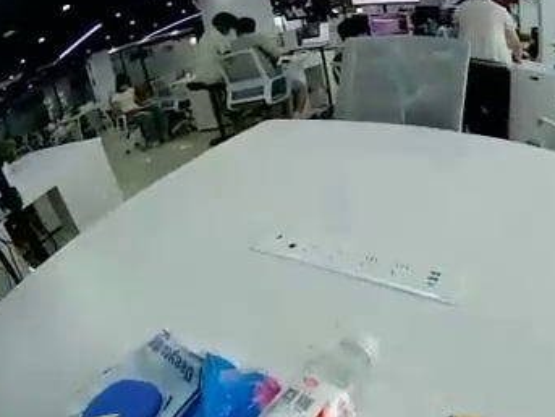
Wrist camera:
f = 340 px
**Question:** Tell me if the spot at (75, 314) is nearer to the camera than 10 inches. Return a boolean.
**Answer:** False

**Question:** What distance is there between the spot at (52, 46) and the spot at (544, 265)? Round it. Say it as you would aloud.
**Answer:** Two hundred seventy-two inches

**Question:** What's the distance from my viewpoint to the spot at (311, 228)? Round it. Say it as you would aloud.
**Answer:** Twenty-one inches

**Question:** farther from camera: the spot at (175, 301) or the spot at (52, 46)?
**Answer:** The spot at (52, 46)

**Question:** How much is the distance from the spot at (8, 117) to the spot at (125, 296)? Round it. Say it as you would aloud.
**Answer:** Two hundred forty-one inches

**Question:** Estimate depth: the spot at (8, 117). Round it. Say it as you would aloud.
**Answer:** One hundred seventy-three inches

